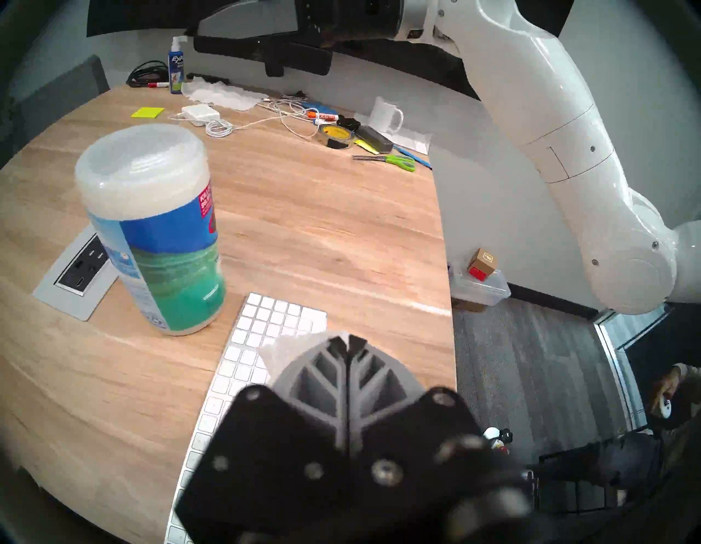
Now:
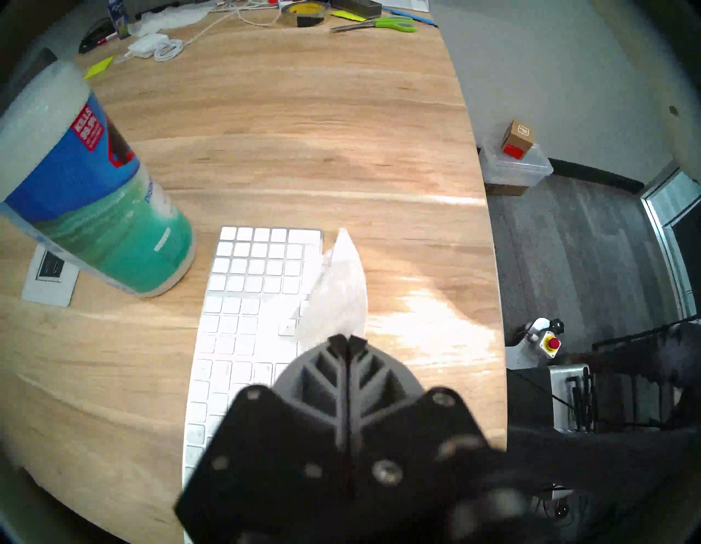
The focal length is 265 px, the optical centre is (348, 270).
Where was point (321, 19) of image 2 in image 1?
[346, 145]
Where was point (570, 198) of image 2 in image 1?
[525, 320]
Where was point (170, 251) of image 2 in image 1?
[212, 303]
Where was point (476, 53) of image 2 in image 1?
[458, 190]
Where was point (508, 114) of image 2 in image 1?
[478, 243]
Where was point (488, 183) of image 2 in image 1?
[454, 298]
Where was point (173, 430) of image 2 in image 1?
[173, 456]
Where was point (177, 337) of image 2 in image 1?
[192, 375]
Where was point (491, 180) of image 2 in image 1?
[457, 295]
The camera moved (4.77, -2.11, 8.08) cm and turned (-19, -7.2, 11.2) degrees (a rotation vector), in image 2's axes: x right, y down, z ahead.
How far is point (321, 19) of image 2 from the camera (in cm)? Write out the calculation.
Same point in image 1: (346, 145)
Lens distortion: too large to triangulate
Estimated depth ≈ 49.8 cm
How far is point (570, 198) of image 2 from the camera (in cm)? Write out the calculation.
Same point in image 1: (525, 320)
Lens distortion: too large to triangulate
Estimated depth ≈ 132.7 cm
